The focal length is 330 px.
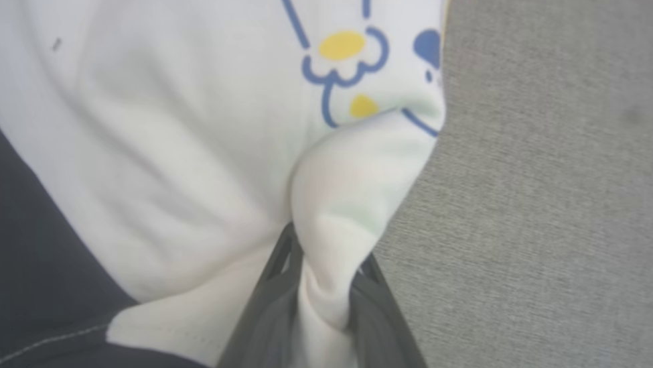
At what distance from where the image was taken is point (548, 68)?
150 mm

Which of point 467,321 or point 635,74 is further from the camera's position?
point 635,74

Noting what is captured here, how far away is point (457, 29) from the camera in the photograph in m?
0.146

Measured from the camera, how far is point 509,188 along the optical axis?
140 mm

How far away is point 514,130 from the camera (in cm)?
14.3

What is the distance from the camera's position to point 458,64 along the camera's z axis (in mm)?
144

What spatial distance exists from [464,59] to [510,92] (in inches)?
0.95

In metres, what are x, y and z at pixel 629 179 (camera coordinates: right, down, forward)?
(0.134, -0.002, 0.149)

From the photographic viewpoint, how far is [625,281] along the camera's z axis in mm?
144

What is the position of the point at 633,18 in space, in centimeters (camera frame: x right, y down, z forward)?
(14.6, -7.9, 16.1)

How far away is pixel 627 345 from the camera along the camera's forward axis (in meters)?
0.143

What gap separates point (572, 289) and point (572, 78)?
0.092 m

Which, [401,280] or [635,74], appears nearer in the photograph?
[401,280]

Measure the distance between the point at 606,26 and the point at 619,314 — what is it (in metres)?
0.131

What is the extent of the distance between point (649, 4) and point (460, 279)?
167 millimetres

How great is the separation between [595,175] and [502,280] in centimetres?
6.3

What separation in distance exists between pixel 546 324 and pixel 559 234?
0.125ft

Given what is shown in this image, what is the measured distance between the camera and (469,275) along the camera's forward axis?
13.5cm

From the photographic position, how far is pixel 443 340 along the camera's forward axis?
0.433 feet

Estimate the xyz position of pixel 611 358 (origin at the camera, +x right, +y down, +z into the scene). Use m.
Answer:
(0.124, 0.076, 0.141)
